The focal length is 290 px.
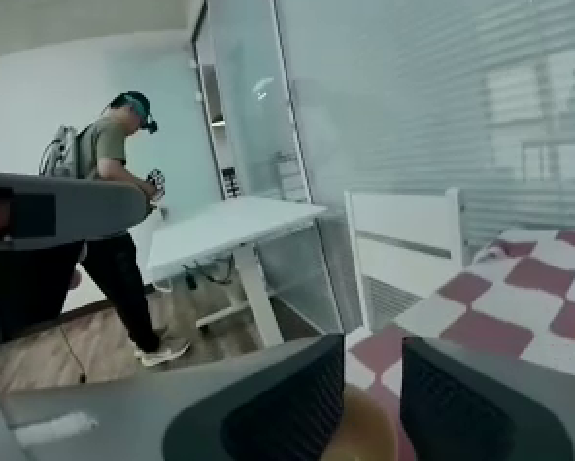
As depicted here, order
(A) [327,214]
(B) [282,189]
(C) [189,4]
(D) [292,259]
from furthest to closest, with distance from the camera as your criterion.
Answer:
(C) [189,4]
(D) [292,259]
(B) [282,189]
(A) [327,214]

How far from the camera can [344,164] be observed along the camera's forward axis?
0.862 meters

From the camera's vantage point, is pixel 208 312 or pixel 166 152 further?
pixel 166 152

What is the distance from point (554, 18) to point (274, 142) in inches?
44.14

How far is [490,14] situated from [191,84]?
9.026 ft

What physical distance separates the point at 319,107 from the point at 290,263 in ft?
2.846

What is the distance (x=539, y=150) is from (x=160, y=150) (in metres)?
2.780

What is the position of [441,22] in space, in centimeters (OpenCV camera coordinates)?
(27.2, -40.0, 42.0)

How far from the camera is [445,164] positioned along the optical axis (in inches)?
20.83

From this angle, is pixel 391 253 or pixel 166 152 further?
pixel 166 152

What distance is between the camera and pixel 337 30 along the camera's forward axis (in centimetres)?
69.8

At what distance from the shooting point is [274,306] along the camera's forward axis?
74.95 inches

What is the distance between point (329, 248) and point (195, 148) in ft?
6.651

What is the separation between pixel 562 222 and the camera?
0.341 meters

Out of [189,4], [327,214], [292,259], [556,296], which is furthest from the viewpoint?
[189,4]

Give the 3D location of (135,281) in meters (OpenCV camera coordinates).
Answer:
(-0.893, 0.298, 1.736)

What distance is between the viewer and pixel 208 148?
8.956ft

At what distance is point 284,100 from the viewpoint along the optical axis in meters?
1.079

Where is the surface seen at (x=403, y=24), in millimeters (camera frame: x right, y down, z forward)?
(223, -443, 501)

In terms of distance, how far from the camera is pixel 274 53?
105.3 cm

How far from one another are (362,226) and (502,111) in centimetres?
40.4

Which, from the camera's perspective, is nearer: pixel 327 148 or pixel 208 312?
pixel 327 148

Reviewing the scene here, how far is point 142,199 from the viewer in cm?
18.1
